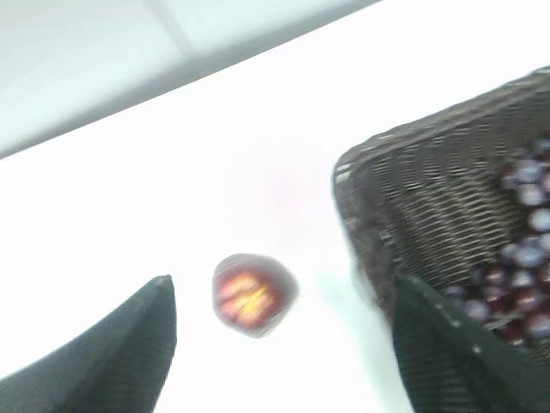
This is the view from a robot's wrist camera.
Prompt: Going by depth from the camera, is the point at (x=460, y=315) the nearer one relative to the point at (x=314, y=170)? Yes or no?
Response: yes

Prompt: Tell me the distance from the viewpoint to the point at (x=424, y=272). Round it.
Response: 0.35 metres

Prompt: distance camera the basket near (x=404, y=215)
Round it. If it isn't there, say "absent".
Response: 0.36 metres

